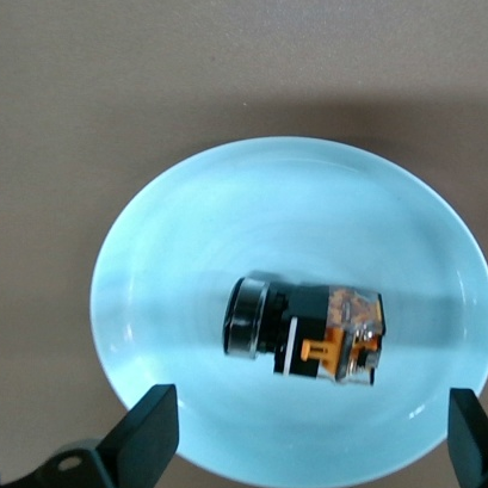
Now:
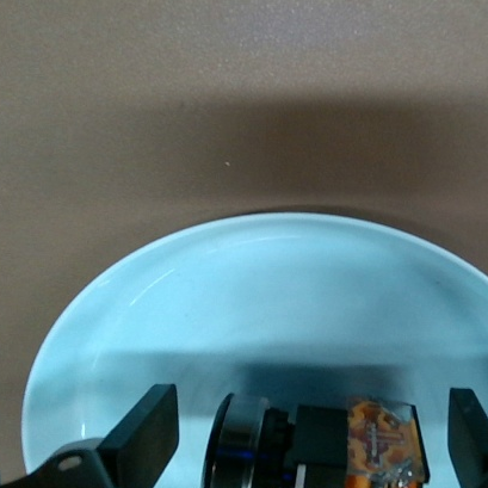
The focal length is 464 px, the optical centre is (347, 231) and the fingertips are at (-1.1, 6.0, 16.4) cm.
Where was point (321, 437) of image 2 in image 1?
[309, 303]
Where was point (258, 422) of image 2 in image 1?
[263, 295]
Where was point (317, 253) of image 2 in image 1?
[313, 172]
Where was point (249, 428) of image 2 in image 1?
[257, 299]
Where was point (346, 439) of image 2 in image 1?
[327, 307]
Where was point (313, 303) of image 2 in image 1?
[307, 212]
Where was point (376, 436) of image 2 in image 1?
[350, 309]
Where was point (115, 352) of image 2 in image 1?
[156, 249]
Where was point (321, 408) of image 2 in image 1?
[310, 288]
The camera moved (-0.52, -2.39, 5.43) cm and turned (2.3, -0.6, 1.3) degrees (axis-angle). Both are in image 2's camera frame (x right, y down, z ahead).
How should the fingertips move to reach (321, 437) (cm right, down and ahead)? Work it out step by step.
In image 1: (309, 303)
Lens distortion: small
With the camera's turn undone = (309, 303) rotated by (-2.3, 0.6, -1.3) degrees = (316, 323)
Disparity in y = 323 - 437 = -114 px
Pixels from centre = 323 - 231 = 92 px
Depth = (focal length * move down - pixels from centre * move ahead) / disparity = (464 * (-2.39) - 92 * 5.43) / (-114) = (-1108.96 - 499.56) / (-114) = -1608.52 / (-114) = 14.1 cm
Right of the camera = (x - centre x) * depth / focal length = (321 - 347) * 14.1 / 464 = -0.8 cm
Down from the camera = (y - centre y) * depth / focal length = (437 - 231) * 14.1 / 464 = 6.3 cm
From the fingertips = (right, down, depth) - fingertips = (-0.8, 6.3, 14.1) - (-1.1, 6.0, 16.4) = (0.3, 0.3, -2.3) cm
Would closing now pinch that exact spot? yes
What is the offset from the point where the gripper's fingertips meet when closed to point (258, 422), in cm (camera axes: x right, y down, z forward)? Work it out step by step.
In image 1: (263, 295)
Lens distortion: small
With the camera's turn undone = (263, 295) rotated by (-2.3, 0.6, -1.3) degrees = (269, 316)
Disparity in y = 316 - 422 = -106 px
Pixels from centre = 316 - 231 = 85 px
Depth = (focal length * move down - pixels from centre * move ahead) / disparity = (464 * (-2.39) - 85 * 5.43) / (-106) = (-1108.96 - 461.55) / (-106) = -1570.51 / (-106) = 14.8 cm
Right of the camera = (x - centre x) * depth / focal length = (258 - 347) * 14.8 / 464 = -2.8 cm
Down from the camera = (y - centre y) * depth / focal length = (422 - 231) * 14.8 / 464 = 6.1 cm
From the fingertips = (right, down, depth) - fingertips = (-2.8, 6.1, 14.8) - (-1.1, 6.0, 16.4) = (-1.7, 0.1, -1.6) cm
Would closing now pinch that exact spot? yes
